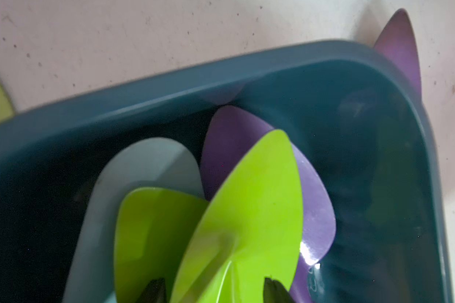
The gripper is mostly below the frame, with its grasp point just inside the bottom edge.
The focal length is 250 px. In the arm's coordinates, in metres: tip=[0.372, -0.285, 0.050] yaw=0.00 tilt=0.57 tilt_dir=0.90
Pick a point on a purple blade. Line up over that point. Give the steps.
Purple blade: pixel (234, 131)
Going straight down, the gripper lands at: (212, 294)
Offset right in the image ~ 0.015 m
Offset up in the image ~ 0.060 m
Image right, in the arm's axes = (cos(yaw), sin(yaw)) = (cos(0.00), sin(0.00)) = (1.000, 0.000)
Image up, in the arm's axes = (-sin(yaw), cos(yaw)) = (0.000, 1.000)
Move = offset right * image right + offset up * image up = 0.015 * (1.000, 0.000) + 0.060 * (0.000, 1.000) = (0.015, 0.060) m
Goal = tip + move = (0.372, -0.285) + (0.015, 0.060) = (0.387, -0.225) m
Length of the move = sqrt(0.015**2 + 0.060**2) = 0.062 m
Lined up before the move (within 0.02 m)? 0.062 >= 0.02, so no
